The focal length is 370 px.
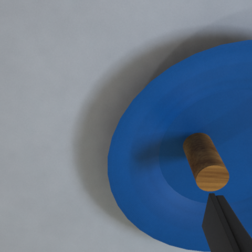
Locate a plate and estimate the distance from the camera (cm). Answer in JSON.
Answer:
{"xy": [244, 128], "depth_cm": 26.5}

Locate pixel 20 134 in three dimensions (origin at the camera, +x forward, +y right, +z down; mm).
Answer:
(259, -75, 6)

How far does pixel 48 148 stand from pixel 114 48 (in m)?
0.09

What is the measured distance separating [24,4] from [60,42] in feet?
0.10

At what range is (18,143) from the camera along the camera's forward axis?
26.2 cm

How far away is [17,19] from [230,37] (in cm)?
13.2

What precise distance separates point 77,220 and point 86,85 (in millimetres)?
122

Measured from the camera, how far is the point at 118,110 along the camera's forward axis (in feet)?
0.84

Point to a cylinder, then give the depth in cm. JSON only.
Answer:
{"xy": [205, 162], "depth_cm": 23.5}

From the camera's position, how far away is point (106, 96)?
0.25 metres

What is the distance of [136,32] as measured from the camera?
0.23m

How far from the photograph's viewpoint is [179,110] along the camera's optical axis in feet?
0.83

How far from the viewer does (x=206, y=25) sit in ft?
0.76

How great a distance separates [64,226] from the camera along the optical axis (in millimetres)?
306

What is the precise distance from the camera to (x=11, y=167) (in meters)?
0.27

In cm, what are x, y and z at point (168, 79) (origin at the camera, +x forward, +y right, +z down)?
(22.8, 2.6, -2.8)
